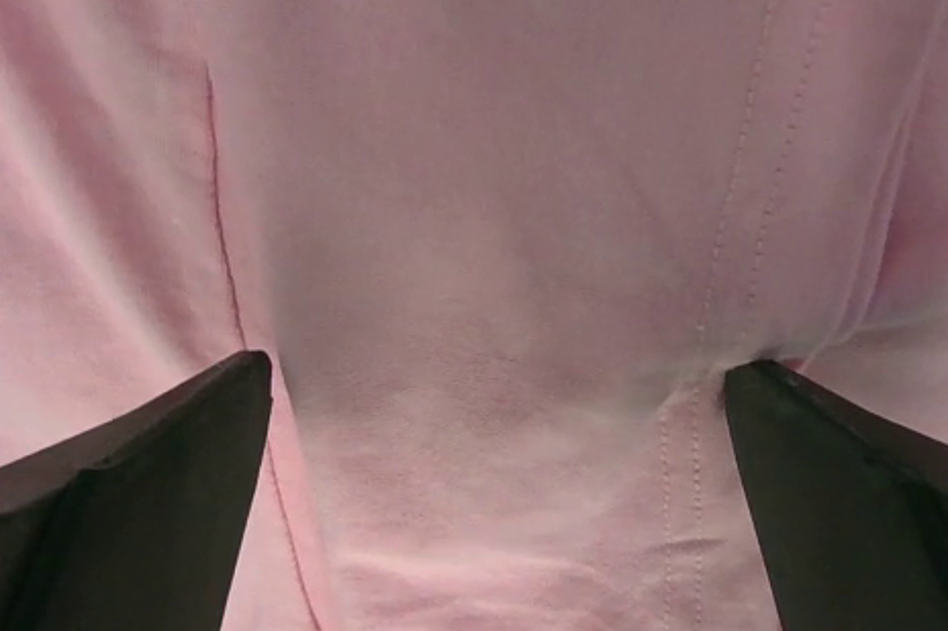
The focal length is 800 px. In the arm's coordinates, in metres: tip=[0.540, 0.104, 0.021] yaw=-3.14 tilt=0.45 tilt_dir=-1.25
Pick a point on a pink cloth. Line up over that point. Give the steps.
Pink cloth: pixel (522, 101)
Going straight down, the gripper lands at: (495, 372)
Offset right in the image ≈ 0.005 m
Offset up in the image ≈ 0.051 m
Image right, in the arm's axes = (cos(yaw), sin(yaw)) = (cos(-3.14), sin(-3.14)) = (-1.000, -0.002)
Image up, in the arm's axes = (-sin(yaw), cos(yaw)) = (0.002, -1.000)
Move = offset right × image right + offset up × image up = 0.005 × (-1.000, -0.002) + 0.051 × (0.002, -1.000) = (-0.005, -0.051) m
New position = tip + move = (0.540, 0.104) + (-0.005, -0.051) = (0.535, 0.053) m
Length of the move = √((-0.005)² + (-0.051)²) = 0.051 m
Already lined up (within 0.02 m)? 0.051 ≥ 0.02, so no
